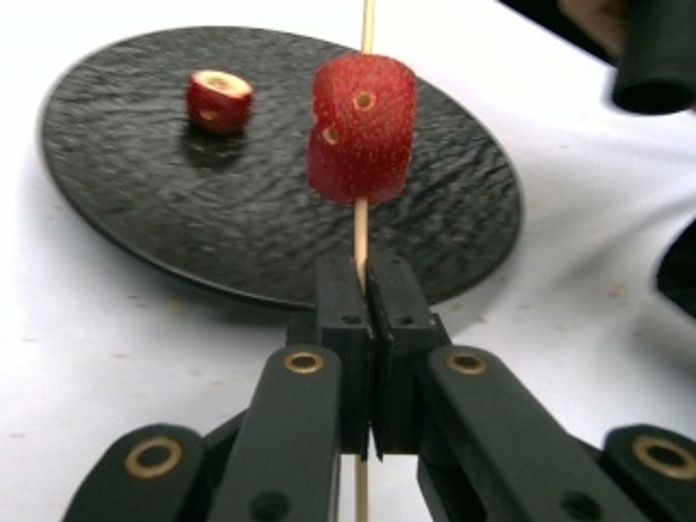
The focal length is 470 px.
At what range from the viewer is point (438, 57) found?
0.379 m

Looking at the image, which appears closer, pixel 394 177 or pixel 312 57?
pixel 394 177

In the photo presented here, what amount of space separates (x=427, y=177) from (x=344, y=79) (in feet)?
0.455

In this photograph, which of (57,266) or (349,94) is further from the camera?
(57,266)

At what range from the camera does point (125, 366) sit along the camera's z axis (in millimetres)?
136

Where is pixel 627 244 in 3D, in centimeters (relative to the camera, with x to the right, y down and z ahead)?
(14.4, -0.8, 25.7)

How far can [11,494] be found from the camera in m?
0.106

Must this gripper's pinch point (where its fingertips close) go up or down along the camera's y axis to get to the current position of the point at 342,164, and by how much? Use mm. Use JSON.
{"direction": "up", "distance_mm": 27}

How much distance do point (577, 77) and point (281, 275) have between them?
386 mm

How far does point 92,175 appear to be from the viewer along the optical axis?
16.0cm

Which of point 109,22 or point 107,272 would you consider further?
point 109,22

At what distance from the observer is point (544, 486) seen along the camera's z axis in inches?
1.97

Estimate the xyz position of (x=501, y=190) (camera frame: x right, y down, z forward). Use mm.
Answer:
(69, -32, 222)

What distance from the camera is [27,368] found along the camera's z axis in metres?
0.127

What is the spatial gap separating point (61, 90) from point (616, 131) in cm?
36.1

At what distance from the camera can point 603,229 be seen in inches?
10.27

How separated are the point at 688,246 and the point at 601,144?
0.524 ft

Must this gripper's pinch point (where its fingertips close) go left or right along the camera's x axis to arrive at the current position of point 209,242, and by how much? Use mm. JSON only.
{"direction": "left", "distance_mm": 47}

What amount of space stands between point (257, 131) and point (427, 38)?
246 mm

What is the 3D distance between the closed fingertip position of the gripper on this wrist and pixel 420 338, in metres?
0.039

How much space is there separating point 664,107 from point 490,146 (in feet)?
0.330

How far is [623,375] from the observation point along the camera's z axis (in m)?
0.189

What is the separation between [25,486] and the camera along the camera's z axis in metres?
0.108

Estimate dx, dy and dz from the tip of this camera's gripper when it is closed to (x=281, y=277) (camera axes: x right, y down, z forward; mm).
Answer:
(-22, -2, 40)

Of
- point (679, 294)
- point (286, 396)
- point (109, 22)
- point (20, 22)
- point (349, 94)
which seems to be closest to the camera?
point (286, 396)

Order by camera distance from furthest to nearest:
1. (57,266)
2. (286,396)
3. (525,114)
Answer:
(525,114) > (57,266) > (286,396)

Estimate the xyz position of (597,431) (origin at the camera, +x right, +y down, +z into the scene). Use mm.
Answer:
(84, 58, 167)
